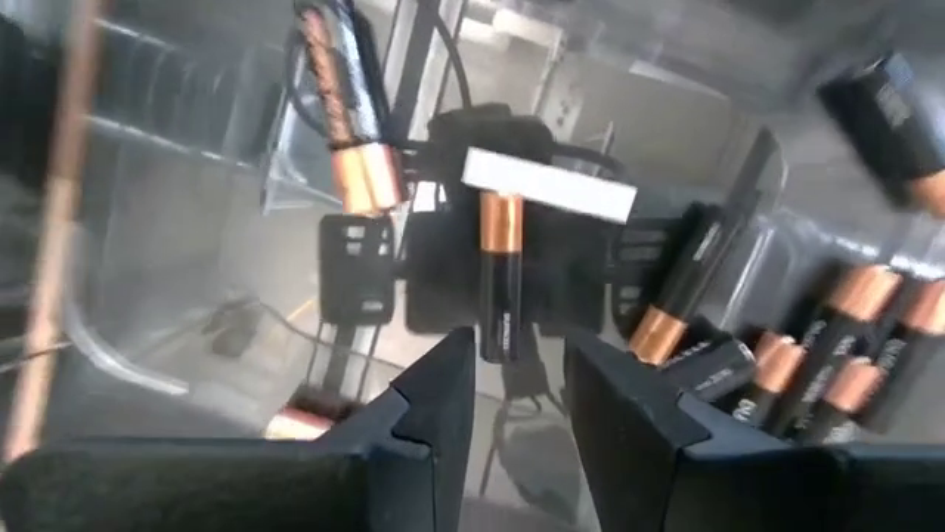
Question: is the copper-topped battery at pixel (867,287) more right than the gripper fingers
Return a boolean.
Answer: true

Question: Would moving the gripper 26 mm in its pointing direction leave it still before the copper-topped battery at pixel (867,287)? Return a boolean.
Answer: false

